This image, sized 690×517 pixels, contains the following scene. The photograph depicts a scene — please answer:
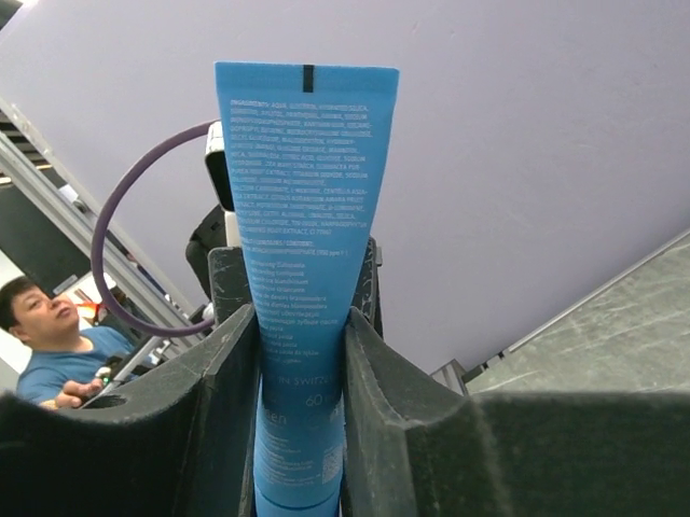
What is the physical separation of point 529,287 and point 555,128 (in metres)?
0.241

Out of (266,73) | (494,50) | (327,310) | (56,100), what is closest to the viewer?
(266,73)

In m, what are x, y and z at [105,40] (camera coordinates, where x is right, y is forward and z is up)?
(-0.361, 0.675, 0.328)

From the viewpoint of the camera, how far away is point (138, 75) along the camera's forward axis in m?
0.686

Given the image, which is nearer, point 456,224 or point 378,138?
point 378,138

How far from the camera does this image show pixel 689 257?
2.059ft

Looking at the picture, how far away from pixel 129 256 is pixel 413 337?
1.623ft

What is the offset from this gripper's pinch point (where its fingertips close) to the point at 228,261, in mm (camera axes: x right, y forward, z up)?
(-39, 64, 17)

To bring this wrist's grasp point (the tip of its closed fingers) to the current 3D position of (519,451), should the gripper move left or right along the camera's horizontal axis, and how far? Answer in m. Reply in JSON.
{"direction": "right", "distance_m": 0.028}

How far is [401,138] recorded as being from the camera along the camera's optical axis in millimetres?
690

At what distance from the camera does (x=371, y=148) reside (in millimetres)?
100

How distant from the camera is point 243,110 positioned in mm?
94

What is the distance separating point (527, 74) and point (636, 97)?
0.509 feet

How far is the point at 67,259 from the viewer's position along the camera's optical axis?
0.837 metres

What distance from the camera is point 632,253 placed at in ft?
2.413

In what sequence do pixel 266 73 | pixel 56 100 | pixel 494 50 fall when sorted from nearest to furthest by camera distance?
pixel 266 73 < pixel 494 50 < pixel 56 100

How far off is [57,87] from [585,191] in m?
0.820

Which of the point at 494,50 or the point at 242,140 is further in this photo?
the point at 494,50

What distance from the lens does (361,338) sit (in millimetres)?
111

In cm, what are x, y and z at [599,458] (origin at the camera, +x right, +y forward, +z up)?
(1.7, 3.2, -1.3)

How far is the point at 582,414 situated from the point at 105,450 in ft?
0.156

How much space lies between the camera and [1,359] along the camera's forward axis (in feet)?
8.750

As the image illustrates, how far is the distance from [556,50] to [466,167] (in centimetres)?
19.4

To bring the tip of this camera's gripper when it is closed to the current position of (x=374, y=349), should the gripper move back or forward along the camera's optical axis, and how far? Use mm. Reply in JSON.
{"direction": "back", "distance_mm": 41}

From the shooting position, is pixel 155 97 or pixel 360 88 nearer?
pixel 360 88

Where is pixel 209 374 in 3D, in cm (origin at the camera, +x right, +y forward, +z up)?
(-2.7, 9.1, -2.3)

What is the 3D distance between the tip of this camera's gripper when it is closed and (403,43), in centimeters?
60.3
